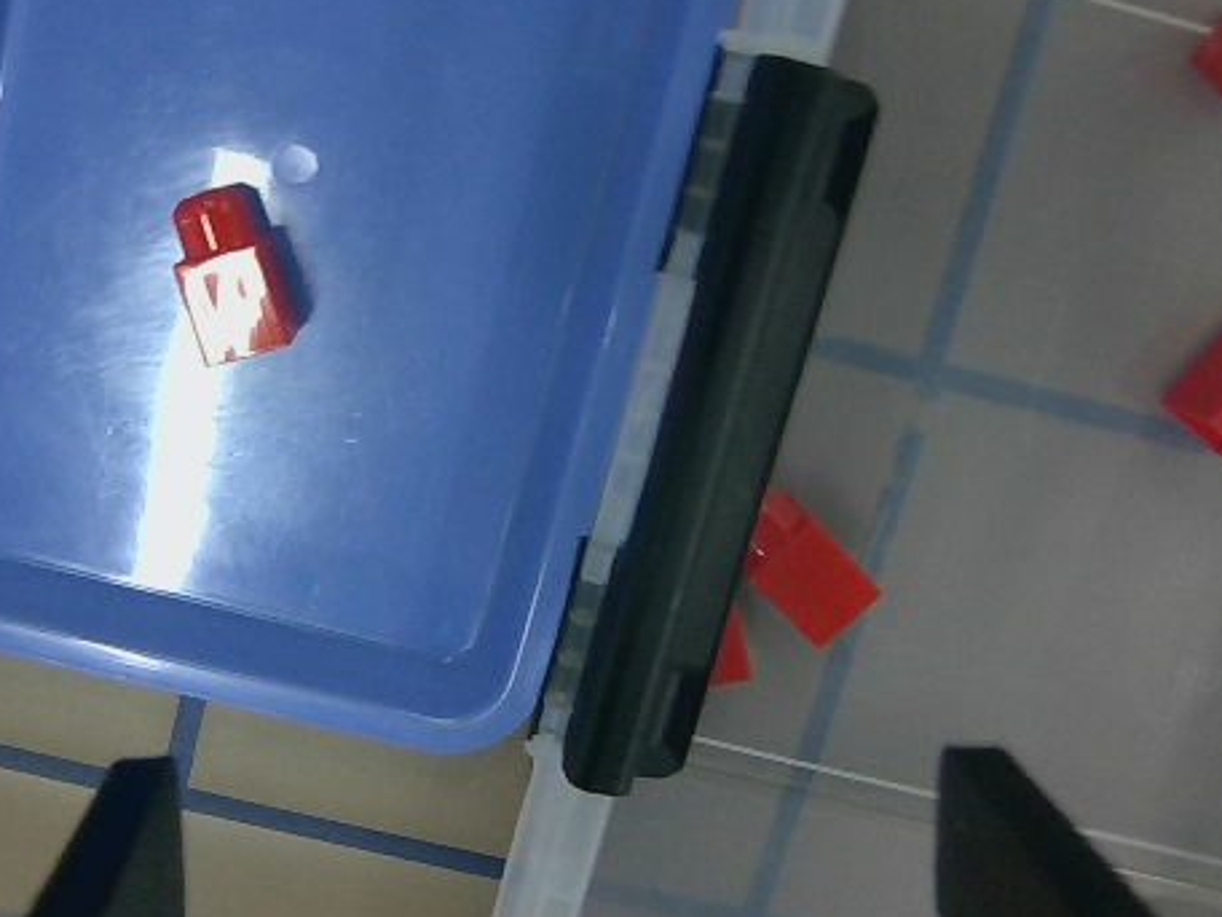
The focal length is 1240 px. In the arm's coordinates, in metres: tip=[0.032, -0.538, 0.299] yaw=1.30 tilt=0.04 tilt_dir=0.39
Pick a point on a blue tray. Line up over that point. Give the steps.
Blue tray: pixel (22, 6)
Going straight down, the gripper lands at: (474, 371)
Offset right in the picture ≈ -0.155 m
Offset up in the picture ≈ 0.132 m
Picture right, in the arm's axes = (cos(yaw), sin(yaw)) = (cos(1.30), sin(1.30)) = (0.267, 0.964)
Picture up, in the arm's axes = (-sin(yaw), cos(yaw)) = (-0.964, 0.267)
Move = offset right × picture right + offset up × picture up = -0.155 × (0.267, 0.964) + 0.132 × (-0.964, 0.267) = (-0.169, -0.114) m
Goal = tip + move = (0.032, -0.538) + (-0.169, -0.114) = (-0.137, -0.652) m
Distance to move = √((-0.169)² + (-0.114)²) = 0.204 m
Lined up before the move (within 0.02 m)? 0.204 ≥ 0.02, so no
